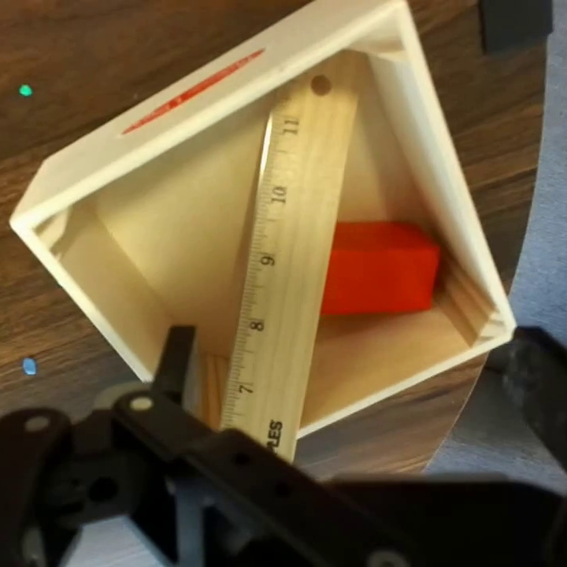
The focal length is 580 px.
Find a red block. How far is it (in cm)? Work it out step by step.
Pixel: (383, 268)
Endpoints: (381, 221), (381, 313)
Size in the image = 313 - 221 = 92 px
True size ≈ 3.9 cm
Distance = focal length × true size / size in the image = 580 × 3.9 / 92 = 24.6 cm
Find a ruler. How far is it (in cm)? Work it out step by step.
Pixel: (283, 276)
Endpoints: (248, 258), (327, 272)
Size in the image = √((327 - 248)² + (272 - 258)²) = 80 px
True size ≈ 3.0 cm
Distance = focal length × true size / size in the image = 580 × 3.0 / 80 = 21.8 cm
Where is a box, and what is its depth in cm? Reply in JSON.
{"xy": [87, 168], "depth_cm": 18.2}
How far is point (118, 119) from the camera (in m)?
0.22
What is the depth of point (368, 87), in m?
0.22
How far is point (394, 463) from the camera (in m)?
0.34
